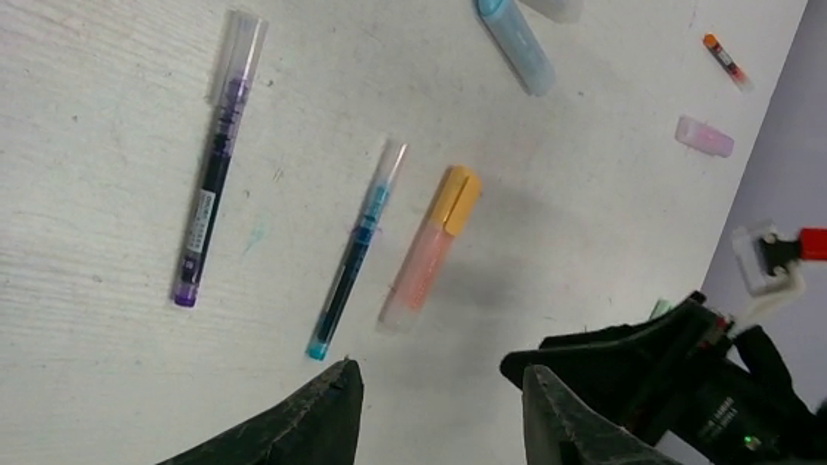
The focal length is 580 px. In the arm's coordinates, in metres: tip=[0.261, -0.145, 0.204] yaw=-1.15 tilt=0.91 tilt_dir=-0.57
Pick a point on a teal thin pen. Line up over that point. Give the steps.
Teal thin pen: pixel (392, 158)
Going straight down, the gripper lands at: (150, 229)
Gap right in the image ≈ 0.143 m
Gap up in the image ≈ 0.014 m
Image right, in the arm's axes = (cos(yaw), sin(yaw)) = (cos(-1.15), sin(-1.15)) = (0.408, -0.913)
Image up, in the arm's axes = (-sin(yaw), cos(yaw)) = (0.913, 0.408)
Move = gap right × image right + gap up × image up = 0.143 × (0.408, -0.913) + 0.014 × (0.913, 0.408) = (0.071, -0.125) m
New position = tip + move = (0.261, -0.145) + (0.071, -0.125) = (0.332, -0.270) m
Length of the move = √(0.071² + (-0.125)²) = 0.144 m
Lined up before moving (within 0.02 m)? 0.144 ≥ 0.02, so no
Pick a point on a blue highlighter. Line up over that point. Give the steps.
Blue highlighter: pixel (499, 14)
Going straight down, the gripper lands at: (150, 229)
Gap right in the image ≈ 0.221 m
Gap up in the image ≈ 0.095 m
Image right, in the arm's axes = (cos(yaw), sin(yaw)) = (cos(-1.15), sin(-1.15)) = (0.408, -0.913)
Image up, in the arm's axes = (-sin(yaw), cos(yaw)) = (0.913, 0.408)
Move = gap right × image right + gap up × image up = 0.221 × (0.408, -0.913) + 0.095 × (0.913, 0.408) = (0.177, -0.163) m
New position = tip + move = (0.261, -0.145) + (0.177, -0.163) = (0.438, -0.308) m
Length of the move = √(0.177² + (-0.163)²) = 0.241 m
Lined up before moving (within 0.02 m)? 0.241 ≥ 0.02, so no
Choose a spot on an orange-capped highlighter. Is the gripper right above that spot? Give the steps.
Orange-capped highlighter: pixel (461, 186)
Going straight down, the gripper lands at: (150, 229)
Gap right in the image ≈ 0.189 m
Gap up in the image ≈ -0.009 m, ignoring height (the point only appears above the landing spot because of the viewpoint)
Image right, in the arm's axes = (cos(yaw), sin(yaw)) = (cos(-1.15), sin(-1.15)) = (0.408, -0.913)
Image up, in the arm's axes = (-sin(yaw), cos(yaw)) = (0.913, 0.408)
Move = gap right × image right + gap up × image up = 0.189 × (0.408, -0.913) + (-0.009) × (0.913, 0.408) = (0.069, -0.176) m
New position = tip + move = (0.261, -0.145) + (0.069, -0.176) = (0.330, -0.321) m
Length of the move = √(0.069² + (-0.176)²) = 0.189 m
Lined up (within 0.02 m)? 0.189 ≥ 0.02, so no
